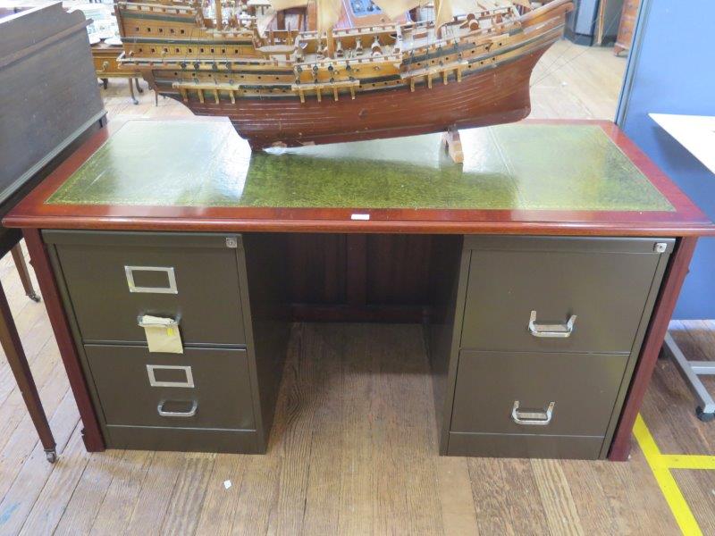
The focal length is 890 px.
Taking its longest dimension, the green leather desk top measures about one hundred fifty-five centimetres.
